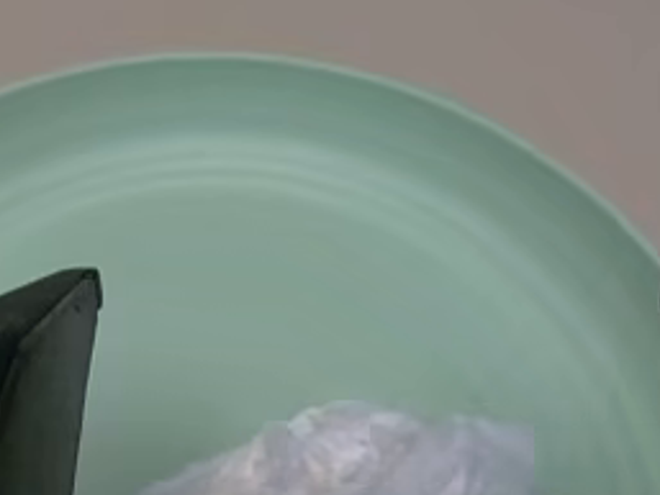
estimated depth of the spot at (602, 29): 11.8 inches
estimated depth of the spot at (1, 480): 3.4 inches
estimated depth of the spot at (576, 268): 8.2 inches
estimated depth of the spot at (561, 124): 10.7 inches
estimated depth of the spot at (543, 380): 7.9 inches
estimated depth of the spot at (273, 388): 8.1 inches
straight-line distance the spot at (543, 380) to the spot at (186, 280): 3.0 inches
